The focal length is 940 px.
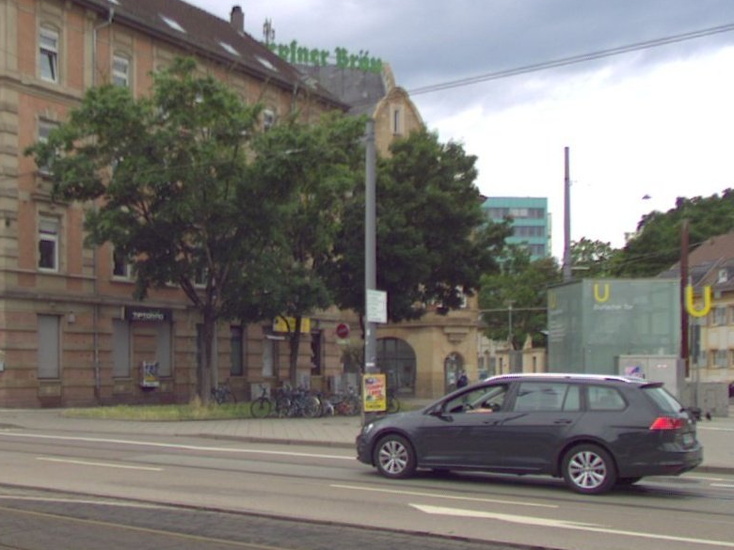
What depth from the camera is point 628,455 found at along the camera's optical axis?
12.1 m

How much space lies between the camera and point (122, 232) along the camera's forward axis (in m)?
26.9

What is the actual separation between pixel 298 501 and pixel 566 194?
142 ft

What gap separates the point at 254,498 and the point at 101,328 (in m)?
26.8

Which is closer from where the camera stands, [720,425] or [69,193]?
[720,425]

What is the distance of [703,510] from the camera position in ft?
36.2

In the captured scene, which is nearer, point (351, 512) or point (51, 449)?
point (351, 512)

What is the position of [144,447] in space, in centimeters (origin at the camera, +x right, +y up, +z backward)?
(-468, -351, -1920)

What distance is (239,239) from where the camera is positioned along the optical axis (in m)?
29.3

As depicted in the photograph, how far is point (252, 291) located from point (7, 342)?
8965 mm

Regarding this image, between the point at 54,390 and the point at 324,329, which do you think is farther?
the point at 324,329

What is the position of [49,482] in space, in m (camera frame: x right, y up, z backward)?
(-4.29, -2.73, -12.11)

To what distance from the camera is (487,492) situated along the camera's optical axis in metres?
12.4

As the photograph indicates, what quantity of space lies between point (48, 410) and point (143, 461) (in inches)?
760

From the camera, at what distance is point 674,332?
29940 millimetres

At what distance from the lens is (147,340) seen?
38.3m

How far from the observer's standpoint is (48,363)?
33573 millimetres

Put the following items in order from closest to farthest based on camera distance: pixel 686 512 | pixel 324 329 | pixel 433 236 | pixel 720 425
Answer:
1. pixel 686 512
2. pixel 720 425
3. pixel 433 236
4. pixel 324 329

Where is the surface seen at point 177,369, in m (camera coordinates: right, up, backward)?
(-8.16, -3.96, -39.74)

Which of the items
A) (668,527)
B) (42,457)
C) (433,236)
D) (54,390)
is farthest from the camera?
(433,236)

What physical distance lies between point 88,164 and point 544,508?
2039 centimetres

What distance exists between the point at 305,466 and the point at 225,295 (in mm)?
19833

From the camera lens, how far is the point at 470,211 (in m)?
39.5
